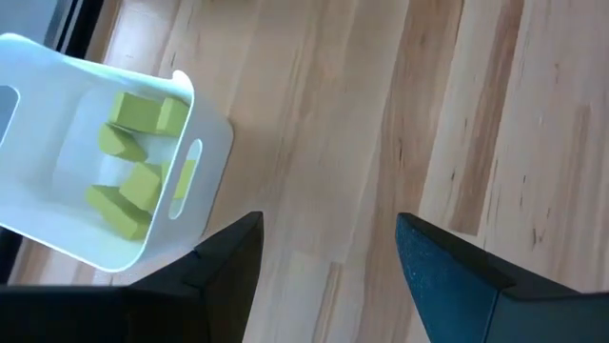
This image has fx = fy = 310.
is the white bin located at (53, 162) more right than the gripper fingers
no
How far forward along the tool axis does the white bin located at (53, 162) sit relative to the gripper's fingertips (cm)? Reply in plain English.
Along the tool axis, the white bin located at (53, 162) sits beyond the tool tip by 19.7 cm.
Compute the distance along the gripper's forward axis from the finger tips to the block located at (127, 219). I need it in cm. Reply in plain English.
The gripper's remaining advance to be level with the block located at (127, 219) is 12.3 cm.
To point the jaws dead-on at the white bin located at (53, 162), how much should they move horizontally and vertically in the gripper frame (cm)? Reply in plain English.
The sideways and vertical offset from the gripper's axis to the white bin located at (53, 162) is 26.7 cm to the left and 3.9 cm down.
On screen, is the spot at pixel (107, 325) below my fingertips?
Yes.
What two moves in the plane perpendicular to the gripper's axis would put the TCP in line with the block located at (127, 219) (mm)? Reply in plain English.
To center the block located at (127, 219) on the tool axis, the gripper moves 155 mm to the left and 64 mm down.
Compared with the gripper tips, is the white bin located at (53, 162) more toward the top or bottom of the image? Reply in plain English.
The white bin located at (53, 162) is nearer the top of the image than the gripper tips.
